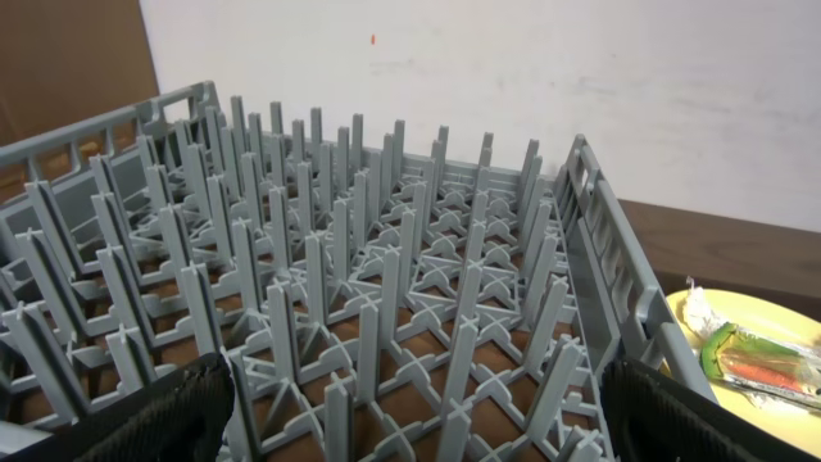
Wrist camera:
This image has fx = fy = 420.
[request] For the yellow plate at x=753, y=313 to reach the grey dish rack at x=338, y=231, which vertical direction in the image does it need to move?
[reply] up
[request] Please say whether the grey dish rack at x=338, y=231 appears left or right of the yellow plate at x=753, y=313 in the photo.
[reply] left
